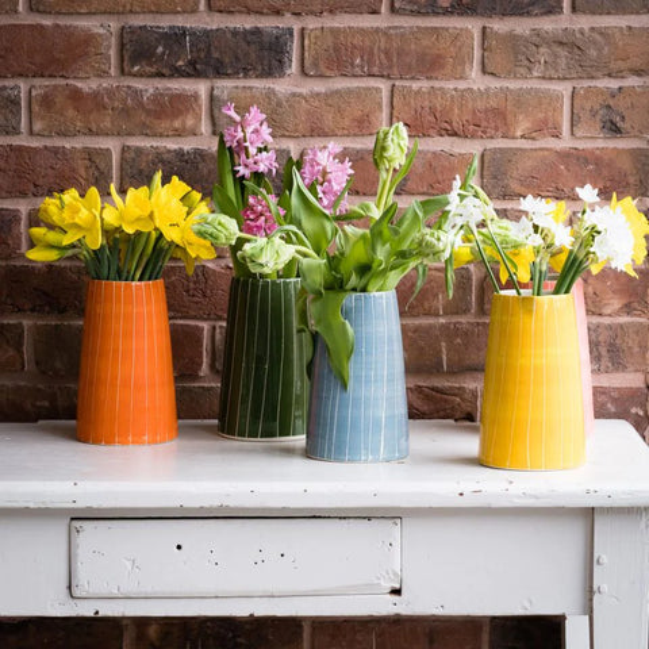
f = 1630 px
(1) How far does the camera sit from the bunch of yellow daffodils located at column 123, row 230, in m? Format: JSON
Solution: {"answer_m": 1.86}
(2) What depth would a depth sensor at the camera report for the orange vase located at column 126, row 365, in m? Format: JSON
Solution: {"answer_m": 1.86}
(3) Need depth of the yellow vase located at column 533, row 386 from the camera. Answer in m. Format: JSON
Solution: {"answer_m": 1.75}
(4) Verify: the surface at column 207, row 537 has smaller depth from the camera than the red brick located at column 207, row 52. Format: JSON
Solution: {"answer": true}
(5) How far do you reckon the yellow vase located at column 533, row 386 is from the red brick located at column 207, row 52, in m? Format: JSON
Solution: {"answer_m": 0.62}
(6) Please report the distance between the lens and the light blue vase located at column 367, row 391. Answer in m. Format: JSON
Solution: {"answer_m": 1.79}
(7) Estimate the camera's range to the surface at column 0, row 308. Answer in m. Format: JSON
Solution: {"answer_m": 2.07}
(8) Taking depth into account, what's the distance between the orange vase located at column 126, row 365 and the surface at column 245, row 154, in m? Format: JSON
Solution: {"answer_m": 0.28}
